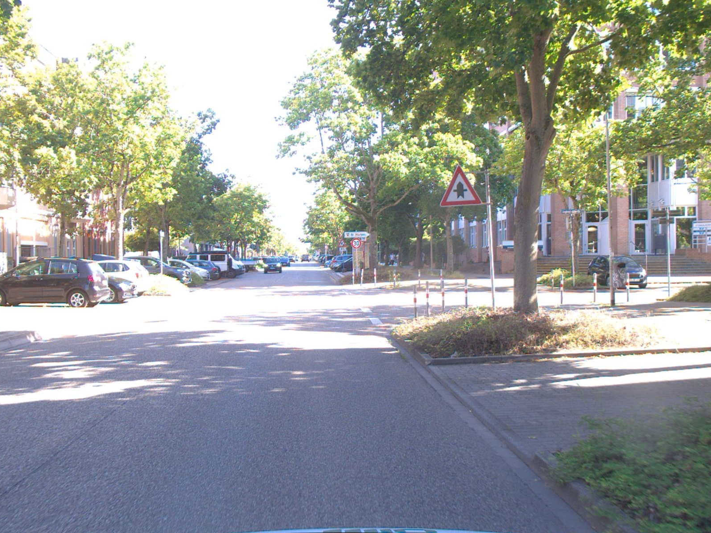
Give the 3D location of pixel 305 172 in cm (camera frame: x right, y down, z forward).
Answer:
(-312, -567, 4509)

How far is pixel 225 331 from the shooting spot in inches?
590

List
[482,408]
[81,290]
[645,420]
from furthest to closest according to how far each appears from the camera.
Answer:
1. [81,290]
2. [482,408]
3. [645,420]

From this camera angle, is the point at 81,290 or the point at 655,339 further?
the point at 81,290

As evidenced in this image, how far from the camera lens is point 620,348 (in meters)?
10.7

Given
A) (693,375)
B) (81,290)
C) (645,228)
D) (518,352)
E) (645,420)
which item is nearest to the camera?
(645,420)

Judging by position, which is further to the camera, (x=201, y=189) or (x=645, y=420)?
(x=201, y=189)

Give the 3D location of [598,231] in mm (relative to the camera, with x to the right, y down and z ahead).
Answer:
(17425, -2405, 51867)

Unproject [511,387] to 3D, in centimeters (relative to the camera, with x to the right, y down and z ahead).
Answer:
(182, 134, 841)

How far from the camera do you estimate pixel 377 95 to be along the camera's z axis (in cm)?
1479

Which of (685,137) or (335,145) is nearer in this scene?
(685,137)

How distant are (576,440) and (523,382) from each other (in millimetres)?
2894

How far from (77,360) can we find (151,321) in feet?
24.1

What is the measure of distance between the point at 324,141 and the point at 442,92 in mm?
29769

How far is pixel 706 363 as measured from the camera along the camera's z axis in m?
9.64

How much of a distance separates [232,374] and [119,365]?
78.9 inches

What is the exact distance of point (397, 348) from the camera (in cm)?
1247

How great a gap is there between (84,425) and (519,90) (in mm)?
9622

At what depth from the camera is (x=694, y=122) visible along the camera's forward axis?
19928mm

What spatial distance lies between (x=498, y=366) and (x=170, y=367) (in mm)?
4664

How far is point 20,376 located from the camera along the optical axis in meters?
9.82

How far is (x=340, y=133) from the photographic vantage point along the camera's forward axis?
45349 millimetres

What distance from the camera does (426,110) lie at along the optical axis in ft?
53.5
